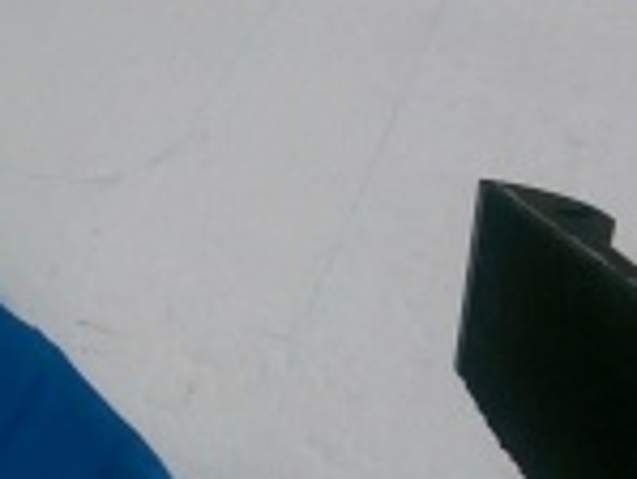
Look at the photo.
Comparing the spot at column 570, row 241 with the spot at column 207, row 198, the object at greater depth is the spot at column 207, row 198.
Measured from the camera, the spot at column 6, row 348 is twenty-six centimetres away.
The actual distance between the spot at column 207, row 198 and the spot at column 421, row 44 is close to twelve centimetres.
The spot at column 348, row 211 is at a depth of thirty-one centimetres.
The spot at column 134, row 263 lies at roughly thirty centimetres from the camera.
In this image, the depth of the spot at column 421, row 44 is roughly thirty-nine centimetres.
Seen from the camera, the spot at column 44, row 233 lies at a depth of thirty-one centimetres.
